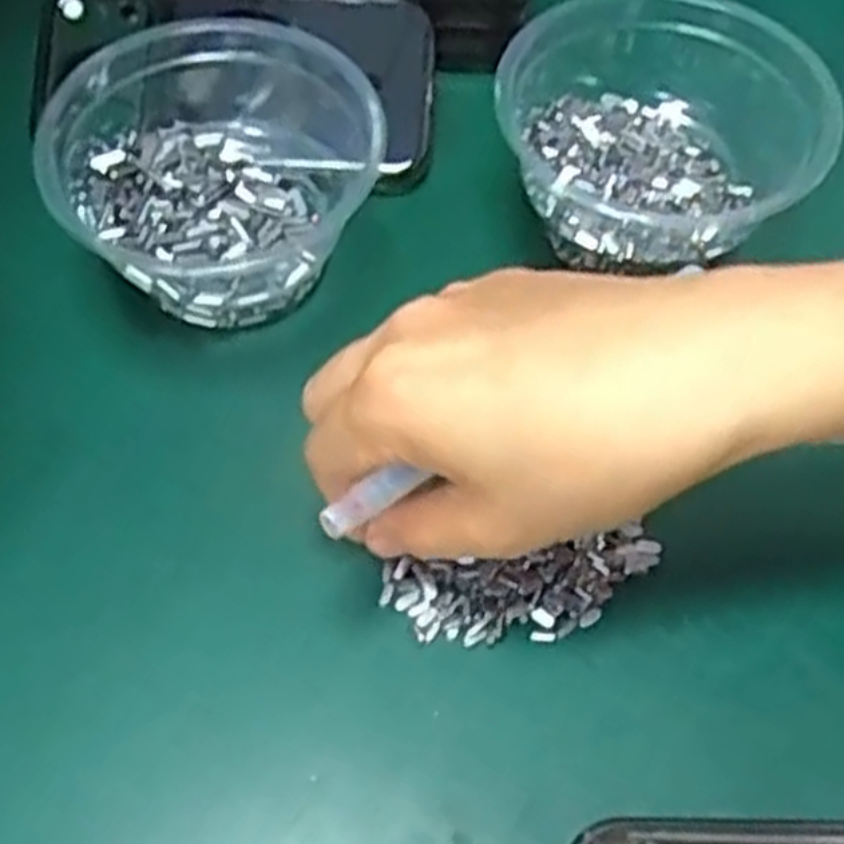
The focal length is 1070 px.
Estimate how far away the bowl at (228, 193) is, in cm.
37.2
